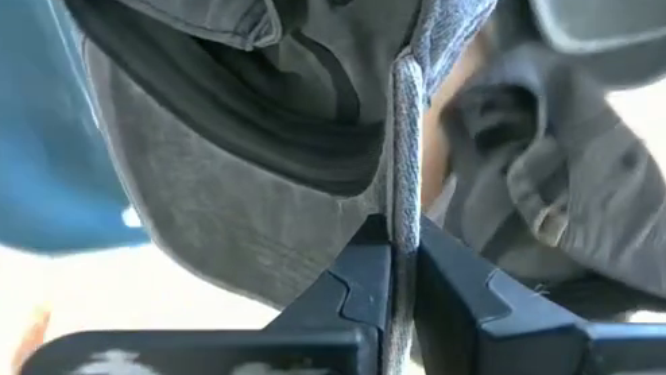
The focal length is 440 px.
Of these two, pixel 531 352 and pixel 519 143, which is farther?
pixel 519 143

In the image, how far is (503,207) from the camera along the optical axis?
0.321 m

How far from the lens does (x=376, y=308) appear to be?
0.065 meters

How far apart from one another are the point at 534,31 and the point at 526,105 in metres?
0.049

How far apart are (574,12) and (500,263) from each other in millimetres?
186

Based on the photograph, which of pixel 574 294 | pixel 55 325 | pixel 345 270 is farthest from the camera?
pixel 55 325

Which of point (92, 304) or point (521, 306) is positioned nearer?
point (521, 306)

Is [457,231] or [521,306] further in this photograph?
[457,231]

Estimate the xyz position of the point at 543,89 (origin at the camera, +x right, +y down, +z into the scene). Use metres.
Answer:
(0.140, -0.065, 0.279)

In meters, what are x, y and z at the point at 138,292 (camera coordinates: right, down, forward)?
(-0.149, 0.080, 0.352)

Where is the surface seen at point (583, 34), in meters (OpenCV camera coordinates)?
(0.169, -0.103, 0.278)

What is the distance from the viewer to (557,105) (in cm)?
28.2

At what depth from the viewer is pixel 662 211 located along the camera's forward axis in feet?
0.935

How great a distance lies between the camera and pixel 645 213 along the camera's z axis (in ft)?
0.938

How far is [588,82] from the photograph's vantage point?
0.281 m

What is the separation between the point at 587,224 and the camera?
0.291 meters

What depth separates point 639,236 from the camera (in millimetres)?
286

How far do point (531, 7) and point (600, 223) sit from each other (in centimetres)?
15.3

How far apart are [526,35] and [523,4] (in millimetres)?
20

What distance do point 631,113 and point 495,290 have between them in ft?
1.078

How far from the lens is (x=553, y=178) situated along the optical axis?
0.297 metres

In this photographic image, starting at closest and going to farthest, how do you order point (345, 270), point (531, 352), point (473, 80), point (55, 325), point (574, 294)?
1. point (531, 352)
2. point (345, 270)
3. point (473, 80)
4. point (574, 294)
5. point (55, 325)

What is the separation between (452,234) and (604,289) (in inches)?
4.54
